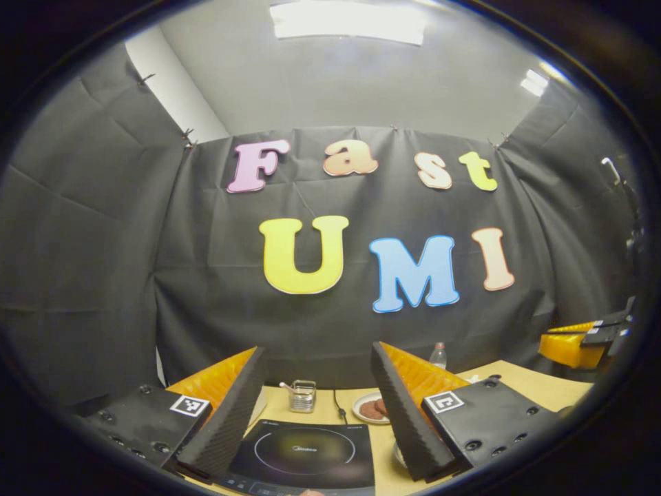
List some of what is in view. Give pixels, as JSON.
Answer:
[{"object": "bright white ceiling panel", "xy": [348, 21]}, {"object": "glossy black glass induction cooktop", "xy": [306, 455]}]

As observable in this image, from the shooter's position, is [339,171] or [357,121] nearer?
[339,171]

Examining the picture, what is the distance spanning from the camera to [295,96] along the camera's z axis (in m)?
1.836

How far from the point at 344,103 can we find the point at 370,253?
217.1 cm

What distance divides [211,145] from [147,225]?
2.224 ft

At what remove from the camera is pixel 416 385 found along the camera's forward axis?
0.085m

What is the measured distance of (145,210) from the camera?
29.05 inches

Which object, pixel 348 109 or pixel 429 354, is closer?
pixel 429 354

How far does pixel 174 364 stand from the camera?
0.678 m

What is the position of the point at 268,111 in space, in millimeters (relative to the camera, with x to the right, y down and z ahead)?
(-678, -1815, 2039)

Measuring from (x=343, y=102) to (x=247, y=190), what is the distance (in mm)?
1931

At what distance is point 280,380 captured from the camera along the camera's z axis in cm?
71.8

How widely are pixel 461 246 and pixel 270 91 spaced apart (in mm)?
2397

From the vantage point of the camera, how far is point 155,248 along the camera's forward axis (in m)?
0.791

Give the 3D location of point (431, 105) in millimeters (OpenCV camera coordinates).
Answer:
(1217, -1877, 1839)

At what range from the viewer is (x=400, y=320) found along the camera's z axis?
784 millimetres

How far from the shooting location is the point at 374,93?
5.898 ft

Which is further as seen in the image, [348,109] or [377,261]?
[348,109]
